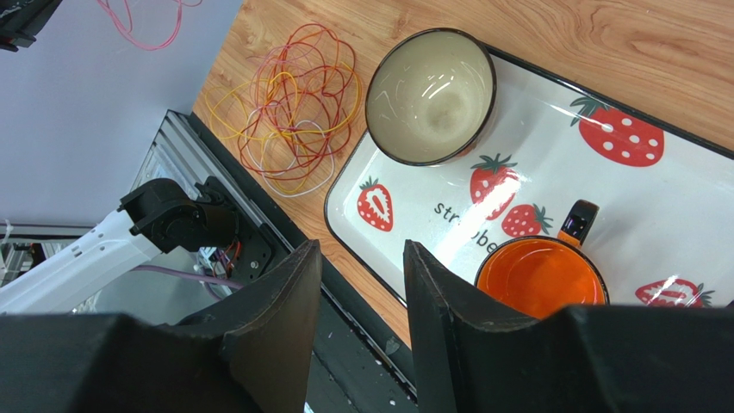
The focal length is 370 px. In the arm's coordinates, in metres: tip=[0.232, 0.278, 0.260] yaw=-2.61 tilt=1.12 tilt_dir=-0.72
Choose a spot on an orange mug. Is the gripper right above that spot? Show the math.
Orange mug: pixel (538, 275)
Going straight down, the gripper lands at: (503, 252)
Gap right in the picture ~ 0.032 m
Gap up in the picture ~ -0.021 m
Picture right, in the arm's axes = (cos(yaw), sin(yaw)) = (cos(-2.61), sin(-2.61)) = (-0.862, -0.507)
Picture up, in the arm's axes = (-sin(yaw), cos(yaw)) = (0.507, -0.862)
Move = gap right * picture right + gap up * picture up = 0.032 * (-0.862, -0.507) + (-0.021) * (0.507, -0.862) = (-0.038, 0.002) m
New position = tip + move = (0.232, 0.278) + (-0.038, 0.002) = (0.194, 0.280) m
Length of the move = sqrt((-0.038)**2 + 0.002**2) = 0.038 m
Lined up (within 0.02 m)? 0.038 >= 0.02, so no
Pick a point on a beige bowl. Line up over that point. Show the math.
Beige bowl: pixel (432, 92)
Going straight down, the gripper lands at: (503, 252)
Gap right in the picture ~ -0.058 m
Gap up in the picture ~ 0.168 m
Picture right, in the arm's axes = (cos(yaw), sin(yaw)) = (cos(-2.61), sin(-2.61)) = (-0.862, -0.507)
Picture up, in the arm's axes = (-sin(yaw), cos(yaw)) = (0.507, -0.862)
Move = gap right * picture right + gap up * picture up = -0.058 * (-0.862, -0.507) + 0.168 * (0.507, -0.862) = (0.135, -0.115) m
New position = tip + move = (0.232, 0.278) + (0.135, -0.115) = (0.367, 0.163) m
Length of the move = sqrt(0.135**2 + (-0.115)**2) = 0.177 m
Already lined up (within 0.02 m)? 0.177 >= 0.02, so no
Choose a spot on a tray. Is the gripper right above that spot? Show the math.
Tray: pixel (658, 188)
Going straight down, the gripper lands at: (503, 252)
Gap right in the picture ~ 0.123 m
Gap up in the picture ~ 0.049 m
Picture right, in the arm's axes = (cos(yaw), sin(yaw)) = (cos(-2.61), sin(-2.61)) = (-0.862, -0.507)
Picture up, in the arm's axes = (-sin(yaw), cos(yaw)) = (0.507, -0.862)
Move = gap right * picture right + gap up * picture up = 0.123 * (-0.862, -0.507) + 0.049 * (0.507, -0.862) = (-0.081, -0.105) m
New position = tip + move = (0.232, 0.278) + (-0.081, -0.105) = (0.151, 0.173) m
Length of the move = sqrt((-0.081)**2 + (-0.105)**2) = 0.133 m
Lined up (within 0.02 m)? 0.133 >= 0.02, so no
